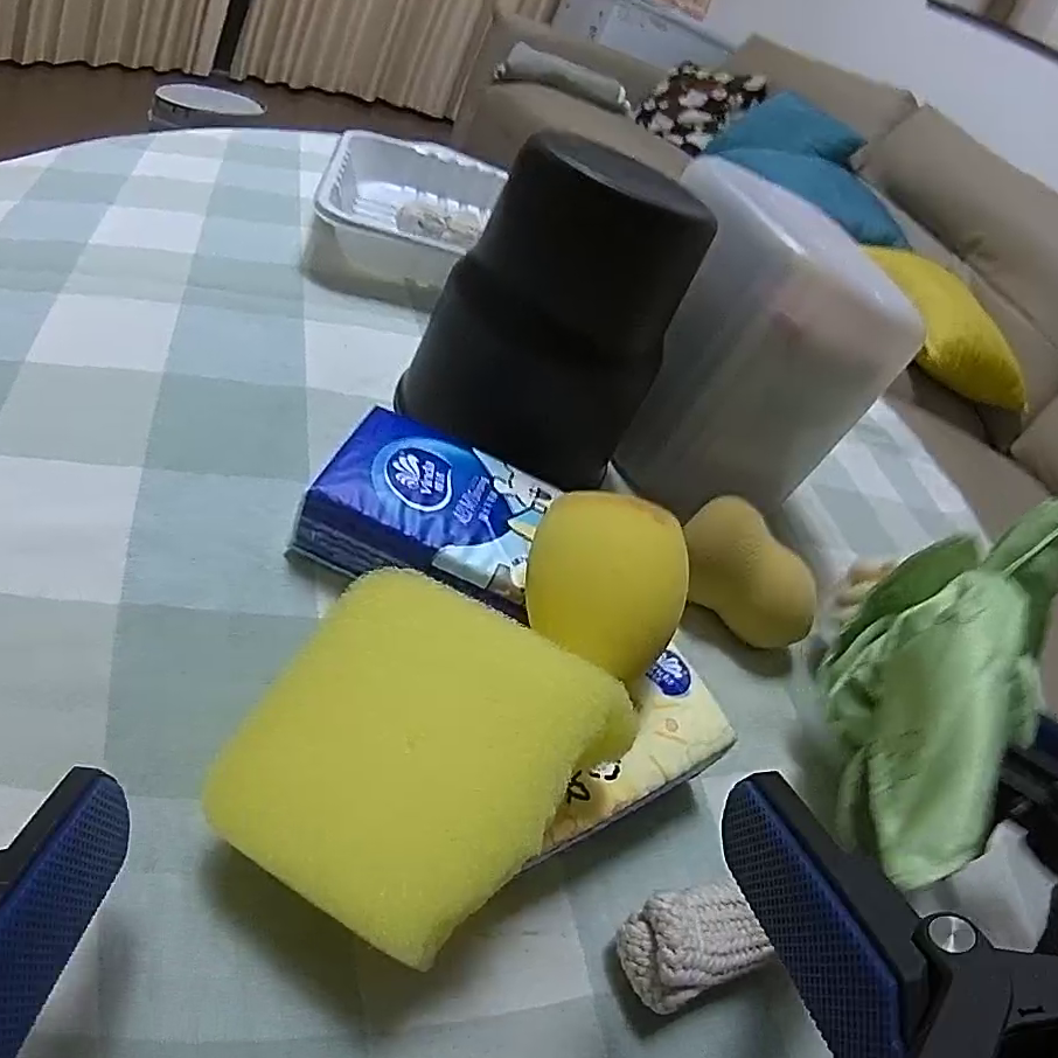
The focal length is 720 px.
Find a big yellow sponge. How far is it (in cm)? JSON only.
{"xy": [399, 772], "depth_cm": 12.2}
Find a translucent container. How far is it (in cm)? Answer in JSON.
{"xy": [788, 334], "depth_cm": 21.6}
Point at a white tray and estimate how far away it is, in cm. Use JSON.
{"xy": [360, 250], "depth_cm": 31.7}
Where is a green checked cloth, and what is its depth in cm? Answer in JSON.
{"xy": [9, 503], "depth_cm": 18.3}
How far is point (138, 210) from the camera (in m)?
0.329
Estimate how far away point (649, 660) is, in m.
0.151
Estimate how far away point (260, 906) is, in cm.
13.7
